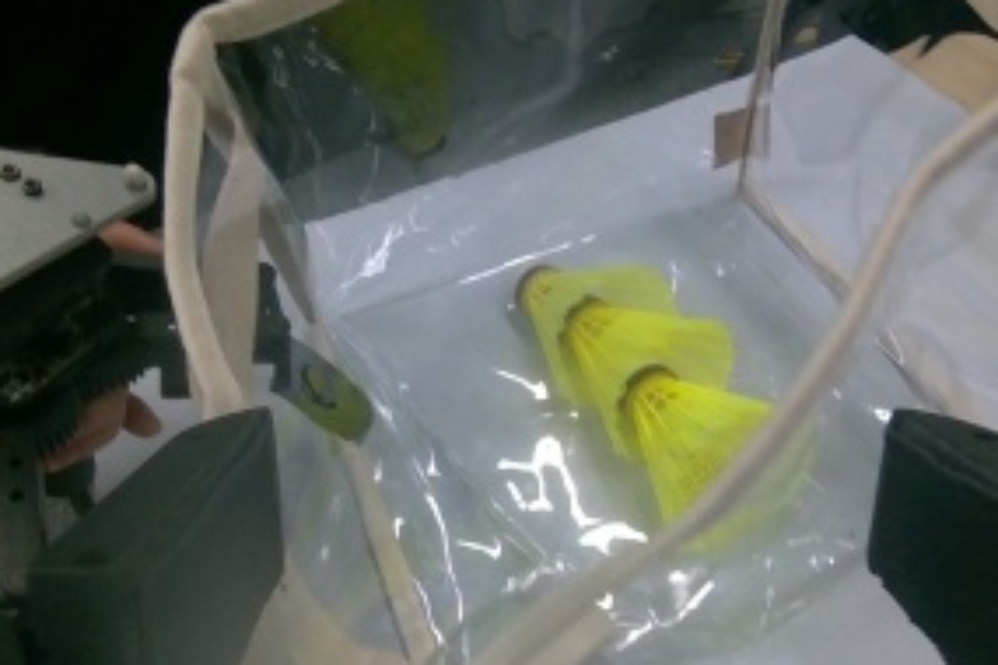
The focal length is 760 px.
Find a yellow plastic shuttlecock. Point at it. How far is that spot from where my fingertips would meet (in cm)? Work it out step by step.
Where the fingertips would meet: at (567, 442), depth ≈ 11.2 cm
Yellow plastic shuttlecock: at (618, 337), depth ≈ 30.7 cm
Forward = object depth − fingertip depth = 30.7 − 11.2 = 19.5 cm
Right of the fingertips ≈ 3.6 cm
Down from the fingertips ≈ -3.1 cm
Straight-line distance = √(forward² + right² + down²) = √(19.5² + 3.6² + (-3.1)²) = 20.1 cm
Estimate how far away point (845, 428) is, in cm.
31.7
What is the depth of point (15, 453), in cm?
21.4
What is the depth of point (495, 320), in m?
0.375
